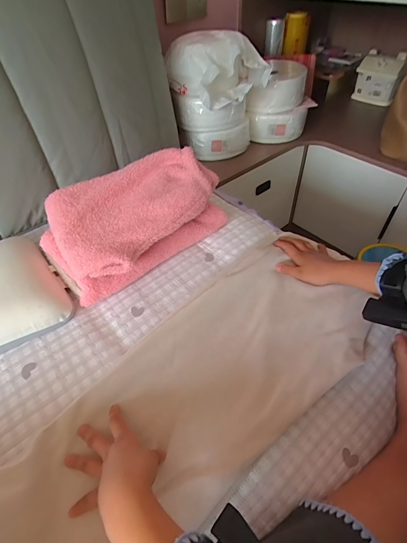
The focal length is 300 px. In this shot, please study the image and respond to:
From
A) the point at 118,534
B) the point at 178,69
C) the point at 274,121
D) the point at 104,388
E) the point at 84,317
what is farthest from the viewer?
the point at 274,121

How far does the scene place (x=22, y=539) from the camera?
1.074 feet

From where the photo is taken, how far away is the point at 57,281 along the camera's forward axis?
60.2cm

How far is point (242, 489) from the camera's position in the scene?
0.395 m

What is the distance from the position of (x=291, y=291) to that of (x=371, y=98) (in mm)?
1360

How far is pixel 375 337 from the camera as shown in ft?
1.701

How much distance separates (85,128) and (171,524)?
29.29 inches

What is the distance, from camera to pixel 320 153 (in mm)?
1185

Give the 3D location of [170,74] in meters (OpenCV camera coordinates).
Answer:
(-0.105, -0.616, 0.948)

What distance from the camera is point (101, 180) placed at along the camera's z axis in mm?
633

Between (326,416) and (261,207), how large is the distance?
109.2cm

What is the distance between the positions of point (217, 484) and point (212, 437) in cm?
5.6

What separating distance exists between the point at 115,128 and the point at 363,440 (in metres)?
0.823

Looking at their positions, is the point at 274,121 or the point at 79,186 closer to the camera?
the point at 79,186

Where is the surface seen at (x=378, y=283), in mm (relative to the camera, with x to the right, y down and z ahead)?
(275, 19, 475)

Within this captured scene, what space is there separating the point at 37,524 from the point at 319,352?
17.05 inches

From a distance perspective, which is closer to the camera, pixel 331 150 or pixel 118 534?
pixel 118 534

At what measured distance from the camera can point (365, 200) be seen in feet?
3.931

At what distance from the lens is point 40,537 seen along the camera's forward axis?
33.7 centimetres

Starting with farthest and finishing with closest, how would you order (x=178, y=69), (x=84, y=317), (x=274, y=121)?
(x=274, y=121) > (x=178, y=69) > (x=84, y=317)

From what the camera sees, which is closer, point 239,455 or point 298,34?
point 239,455

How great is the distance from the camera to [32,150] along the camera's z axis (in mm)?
660

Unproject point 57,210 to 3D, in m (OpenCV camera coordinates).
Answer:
(-0.289, -0.121, 0.599)
